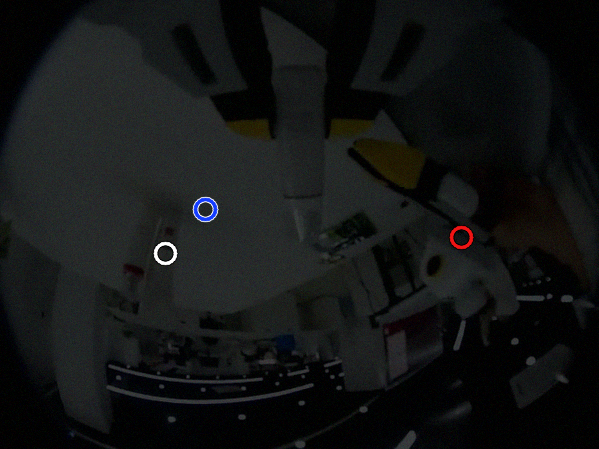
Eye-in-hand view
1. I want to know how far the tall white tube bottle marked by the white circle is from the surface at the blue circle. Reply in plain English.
I'd say 10.4cm.
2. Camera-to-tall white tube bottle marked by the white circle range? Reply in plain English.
The tall white tube bottle marked by the white circle sits about 24.4cm away.
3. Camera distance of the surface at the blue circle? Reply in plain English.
About 30.6cm.
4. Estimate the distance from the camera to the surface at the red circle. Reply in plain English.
It's roughly 13.5cm from the lens.
